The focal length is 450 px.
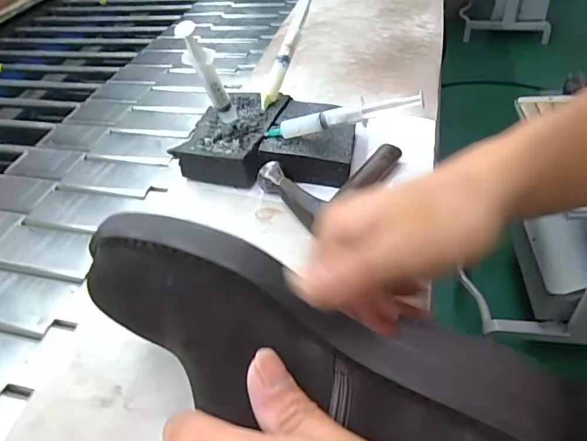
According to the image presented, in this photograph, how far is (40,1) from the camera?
1.130m

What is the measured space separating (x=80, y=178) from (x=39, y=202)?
55mm

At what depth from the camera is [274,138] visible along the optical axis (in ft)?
1.427

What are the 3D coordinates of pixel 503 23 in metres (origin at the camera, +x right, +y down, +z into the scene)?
(1.034, -0.967, 2.210)

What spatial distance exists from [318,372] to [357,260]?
55 millimetres

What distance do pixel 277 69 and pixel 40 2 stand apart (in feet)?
3.281

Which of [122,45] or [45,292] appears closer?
[45,292]

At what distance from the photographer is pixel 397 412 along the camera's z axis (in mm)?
198

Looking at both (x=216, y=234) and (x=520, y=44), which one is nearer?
(x=216, y=234)

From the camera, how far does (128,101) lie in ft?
2.345

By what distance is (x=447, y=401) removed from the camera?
197mm

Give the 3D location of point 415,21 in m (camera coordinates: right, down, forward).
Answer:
(0.189, -0.307, 0.693)

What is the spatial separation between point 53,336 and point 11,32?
0.936 m

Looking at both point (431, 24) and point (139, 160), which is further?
point (431, 24)

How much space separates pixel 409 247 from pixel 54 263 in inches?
15.41

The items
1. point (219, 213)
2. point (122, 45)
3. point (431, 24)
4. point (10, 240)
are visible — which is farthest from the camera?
point (122, 45)

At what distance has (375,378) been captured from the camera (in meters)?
0.209

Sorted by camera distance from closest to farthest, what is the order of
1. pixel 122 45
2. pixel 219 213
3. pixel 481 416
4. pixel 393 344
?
pixel 481 416, pixel 393 344, pixel 219 213, pixel 122 45

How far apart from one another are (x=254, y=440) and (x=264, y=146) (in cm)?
30.3

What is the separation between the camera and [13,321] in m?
0.412

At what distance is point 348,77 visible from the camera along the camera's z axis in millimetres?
572

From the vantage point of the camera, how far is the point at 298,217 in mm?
391

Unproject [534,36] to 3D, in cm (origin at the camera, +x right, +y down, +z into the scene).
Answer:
(118.7, -90.4, 221.4)
